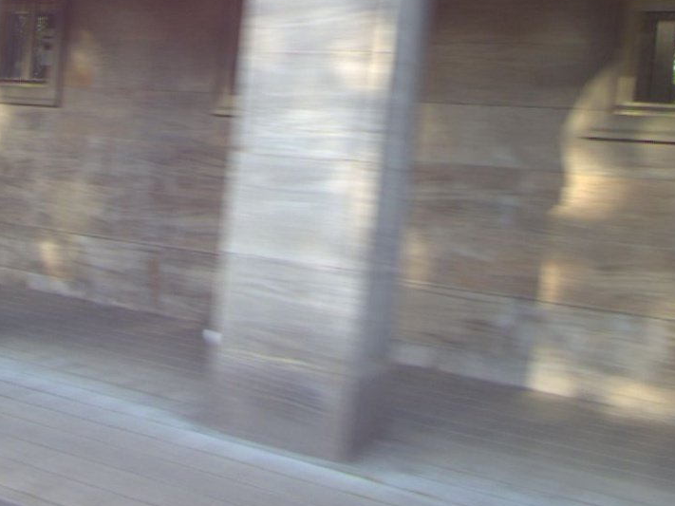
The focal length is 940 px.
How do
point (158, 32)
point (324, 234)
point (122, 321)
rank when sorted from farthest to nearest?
point (158, 32) > point (122, 321) > point (324, 234)

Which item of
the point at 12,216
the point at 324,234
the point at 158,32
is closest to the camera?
the point at 324,234

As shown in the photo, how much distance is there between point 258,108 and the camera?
5.66 metres

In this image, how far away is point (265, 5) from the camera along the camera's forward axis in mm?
5670

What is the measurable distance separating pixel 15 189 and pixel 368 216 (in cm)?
660

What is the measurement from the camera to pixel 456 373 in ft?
28.7

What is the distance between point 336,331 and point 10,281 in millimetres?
6431

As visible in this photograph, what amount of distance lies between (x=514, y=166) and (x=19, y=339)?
455cm

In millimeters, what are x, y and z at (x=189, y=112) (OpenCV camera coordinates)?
(-1572, -1437, 9785)

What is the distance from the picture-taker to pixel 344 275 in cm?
543

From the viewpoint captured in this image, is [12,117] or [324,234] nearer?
[324,234]

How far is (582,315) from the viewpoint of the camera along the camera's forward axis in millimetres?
8363

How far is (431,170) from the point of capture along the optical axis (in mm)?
8853

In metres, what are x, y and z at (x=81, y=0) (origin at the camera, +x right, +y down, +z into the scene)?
(-2.93, -2.78, 10.34)

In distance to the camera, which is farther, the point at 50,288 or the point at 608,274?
the point at 50,288

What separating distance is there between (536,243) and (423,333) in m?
1.27

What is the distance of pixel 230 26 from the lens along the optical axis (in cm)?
961

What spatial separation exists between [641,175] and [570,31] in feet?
4.36

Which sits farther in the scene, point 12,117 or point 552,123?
point 12,117

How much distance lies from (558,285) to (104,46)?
5386 mm

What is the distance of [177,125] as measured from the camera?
9.84 meters

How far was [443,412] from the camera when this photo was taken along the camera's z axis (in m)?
7.09

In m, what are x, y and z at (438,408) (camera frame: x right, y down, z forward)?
(0.72, 1.12, 7.31)
